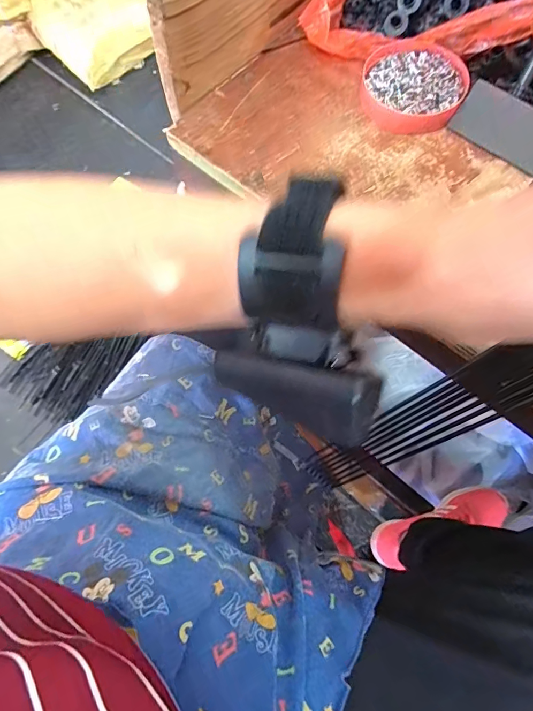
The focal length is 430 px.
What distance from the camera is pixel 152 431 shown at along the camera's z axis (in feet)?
1.23

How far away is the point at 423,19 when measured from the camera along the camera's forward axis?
0.34 metres

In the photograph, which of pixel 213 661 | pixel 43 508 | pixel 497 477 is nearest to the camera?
pixel 213 661

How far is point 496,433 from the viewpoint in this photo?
0.85 meters

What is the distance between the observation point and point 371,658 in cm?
34.1

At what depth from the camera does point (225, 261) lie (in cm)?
14.6

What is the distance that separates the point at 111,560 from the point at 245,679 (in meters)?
0.12

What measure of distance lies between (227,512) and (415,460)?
0.64m

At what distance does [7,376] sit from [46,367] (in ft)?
0.38

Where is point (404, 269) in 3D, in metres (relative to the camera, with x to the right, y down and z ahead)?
(0.043, -0.027, 0.132)

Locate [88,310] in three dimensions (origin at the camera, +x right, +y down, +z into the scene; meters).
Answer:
(-0.069, -0.017, 0.164)

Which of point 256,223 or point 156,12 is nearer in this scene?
point 256,223

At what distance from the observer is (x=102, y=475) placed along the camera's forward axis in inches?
13.52

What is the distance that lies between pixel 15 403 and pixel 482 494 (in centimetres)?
105.1

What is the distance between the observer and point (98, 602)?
250 mm

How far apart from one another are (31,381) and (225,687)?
0.98 metres

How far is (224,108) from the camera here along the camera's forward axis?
36.7 centimetres

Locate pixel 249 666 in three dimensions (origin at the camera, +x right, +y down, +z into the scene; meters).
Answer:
(-0.011, 0.204, 0.280)

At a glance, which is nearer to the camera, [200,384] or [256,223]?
[256,223]

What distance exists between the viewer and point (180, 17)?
0.935 feet

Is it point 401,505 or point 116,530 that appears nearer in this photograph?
point 116,530

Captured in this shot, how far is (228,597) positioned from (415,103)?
1.291ft

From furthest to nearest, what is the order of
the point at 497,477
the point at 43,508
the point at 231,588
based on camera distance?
the point at 497,477 > the point at 43,508 > the point at 231,588
